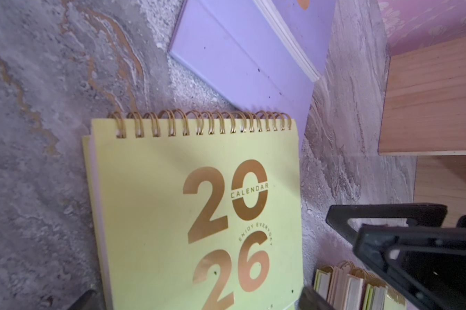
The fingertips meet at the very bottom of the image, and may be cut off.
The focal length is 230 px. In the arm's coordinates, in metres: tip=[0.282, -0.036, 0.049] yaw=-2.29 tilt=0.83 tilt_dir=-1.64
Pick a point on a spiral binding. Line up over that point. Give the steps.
Spiral binding: at (252, 129)
Spot straight below the gripper: (168, 278)
Gap right in the image ≈ 0.064 m
Gap up in the image ≈ 0.073 m
Image right, in the arm's axes = (cos(yaw), sin(yaw)) = (cos(-2.29), sin(-2.29)) = (-0.659, -0.752)
Image up, in the arm's axes = (-sin(yaw), cos(yaw)) = (0.752, -0.659)
Move = gap right × image right + gap up × image up = 0.064 × (-0.659, -0.752) + 0.073 × (0.752, -0.659) = (0.013, -0.096) m
New position = tip + move = (0.282, -0.036) + (0.013, -0.096) = (0.295, -0.132) m
Length of the move = √(0.013² + (-0.096)²) = 0.097 m
Lined up already (within 0.02 m)? 0.097 ≥ 0.02, so no
